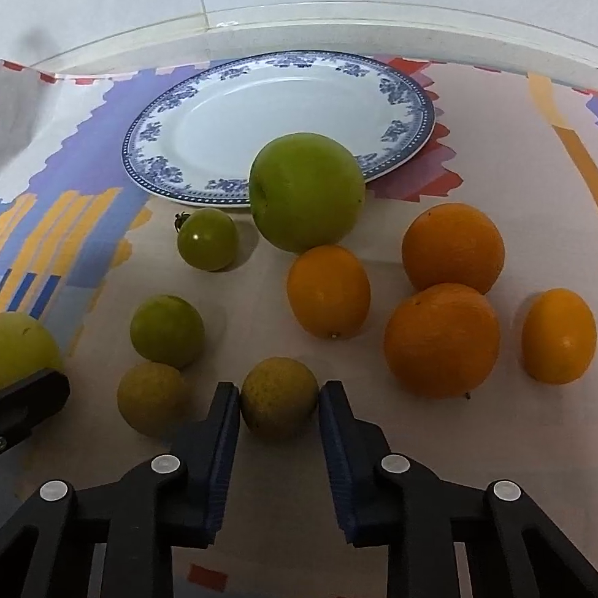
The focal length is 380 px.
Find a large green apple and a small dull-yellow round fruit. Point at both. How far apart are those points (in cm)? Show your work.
Large green apple: at (306, 191), depth ~ 13.4 cm
Small dull-yellow round fruit: at (278, 397), depth ~ 11.5 cm
Difference across the image ~ 7.0 cm
Depth difference = 13.4 - 11.5 = 1.9 cm
Total distance = sqrt(difference across the image**2 + depth difference**2) = sqrt(7.0**2 + 1.9**2) = 7.3 cm
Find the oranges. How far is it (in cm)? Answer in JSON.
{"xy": [443, 338], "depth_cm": 10.7}
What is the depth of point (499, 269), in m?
0.128
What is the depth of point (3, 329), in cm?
12.2
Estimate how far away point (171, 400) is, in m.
0.121
